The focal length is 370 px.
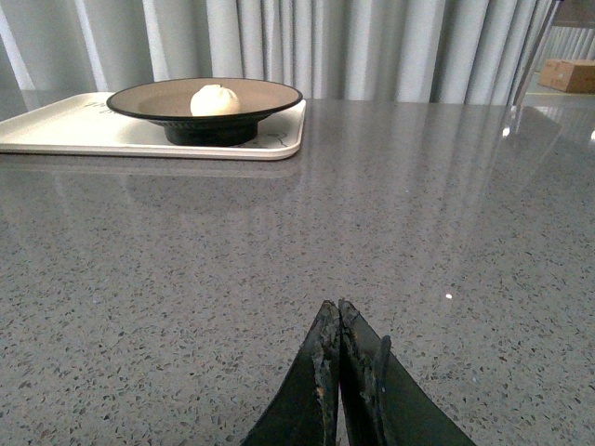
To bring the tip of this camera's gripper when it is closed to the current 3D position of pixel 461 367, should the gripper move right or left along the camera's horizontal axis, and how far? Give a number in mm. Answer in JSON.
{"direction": "right", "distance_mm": 68}

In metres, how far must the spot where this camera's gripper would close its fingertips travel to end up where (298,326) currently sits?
0.096

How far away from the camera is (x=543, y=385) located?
0.534ft

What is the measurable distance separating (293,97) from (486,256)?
0.308m

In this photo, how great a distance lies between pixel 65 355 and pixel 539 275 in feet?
0.888

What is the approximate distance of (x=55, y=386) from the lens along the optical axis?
15.9cm

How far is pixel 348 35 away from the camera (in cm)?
64.7

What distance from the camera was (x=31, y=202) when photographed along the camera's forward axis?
12.23 inches

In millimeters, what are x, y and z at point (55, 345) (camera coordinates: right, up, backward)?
(-118, -57, -179)

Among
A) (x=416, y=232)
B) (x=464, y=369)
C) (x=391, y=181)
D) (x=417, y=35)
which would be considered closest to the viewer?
(x=464, y=369)

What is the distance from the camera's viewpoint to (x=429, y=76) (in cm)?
66.3

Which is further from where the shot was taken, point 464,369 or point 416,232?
point 416,232

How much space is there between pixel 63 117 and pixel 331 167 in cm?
41.1

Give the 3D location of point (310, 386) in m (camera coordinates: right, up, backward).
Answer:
(0.002, -0.029, -0.067)

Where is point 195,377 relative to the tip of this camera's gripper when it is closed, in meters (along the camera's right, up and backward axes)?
(-0.053, -0.044, -0.063)

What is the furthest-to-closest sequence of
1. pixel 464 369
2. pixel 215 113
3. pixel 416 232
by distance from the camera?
pixel 215 113 → pixel 416 232 → pixel 464 369

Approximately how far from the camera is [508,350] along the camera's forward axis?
179mm

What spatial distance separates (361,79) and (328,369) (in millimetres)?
675

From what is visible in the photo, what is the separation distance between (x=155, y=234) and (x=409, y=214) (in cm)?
19.7

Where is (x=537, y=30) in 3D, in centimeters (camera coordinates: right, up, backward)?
(40.5, 33.3, -61.9)

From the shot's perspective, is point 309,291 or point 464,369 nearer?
point 464,369

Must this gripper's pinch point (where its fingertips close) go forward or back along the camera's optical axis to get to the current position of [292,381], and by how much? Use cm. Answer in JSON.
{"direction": "back", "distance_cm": 3.2}

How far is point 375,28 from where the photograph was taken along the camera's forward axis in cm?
62.5

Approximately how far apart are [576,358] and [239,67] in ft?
2.134

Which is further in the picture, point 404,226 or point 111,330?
point 404,226

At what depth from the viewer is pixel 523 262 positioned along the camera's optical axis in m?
0.245

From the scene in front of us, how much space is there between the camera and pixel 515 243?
264mm
